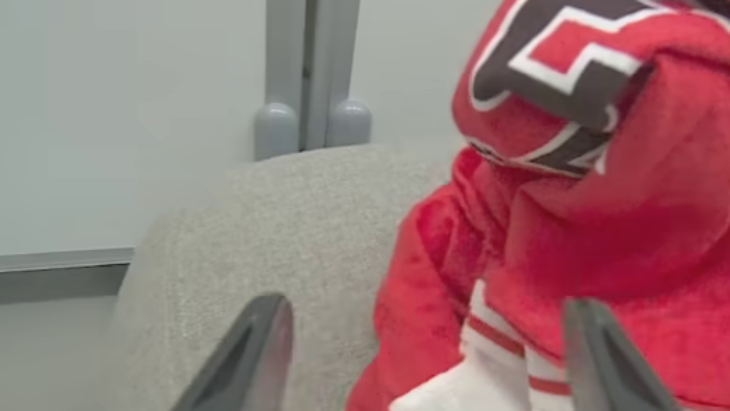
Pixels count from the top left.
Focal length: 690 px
Question: Seen from the camera, which is farther off, the surface at x=83, y=67 or the surface at x=483, y=199?
(A) the surface at x=83, y=67
(B) the surface at x=483, y=199
Answer: (A) the surface at x=83, y=67

Question: Seen from the camera, which is farther off, the surface at x=126, y=403 or the surface at x=88, y=258?
(A) the surface at x=88, y=258
(B) the surface at x=126, y=403
Answer: (A) the surface at x=88, y=258

Question: Seen from the camera, which is farther off, the surface at x=317, y=4 or the surface at x=149, y=289?
(A) the surface at x=317, y=4
(B) the surface at x=149, y=289
Answer: (A) the surface at x=317, y=4

Question: Does the surface at x=29, y=177 sit beyond the 900 millimeters mark from the camera?
(A) No
(B) Yes
Answer: (A) No

Question: Determine the distance from the surface at x=317, y=4 to the surface at x=83, y=67.
(A) 192 millimeters
(B) 88 millimeters
Answer: (A) 192 millimeters

